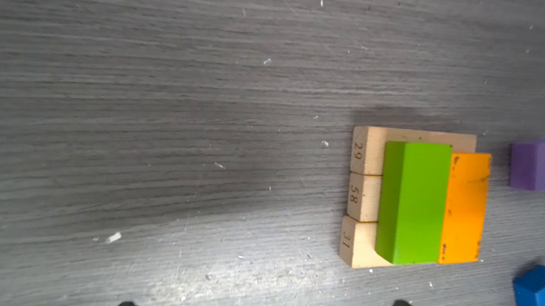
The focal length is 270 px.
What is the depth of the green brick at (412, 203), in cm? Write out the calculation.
Actual size ≈ 5.9 cm
Edges: (406, 263), (419, 143)
Apparent size = √((419 - 406)² + (263 - 143)²) = 121 px
Depth = focal length × actual size / apparent size = 270 × 5.9 / 121 = 13.2 cm
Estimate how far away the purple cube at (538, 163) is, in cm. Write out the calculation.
Actual size ≈ 3.1 cm
Edges: (538, 140), (538, 190)
Apparent size = 190 - 140 = 50 px
Depth = focal length × actual size / apparent size = 270 × 3.1 / 50 = 16.7 cm
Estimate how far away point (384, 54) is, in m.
0.154
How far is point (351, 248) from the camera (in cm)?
15.0
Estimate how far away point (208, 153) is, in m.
0.138
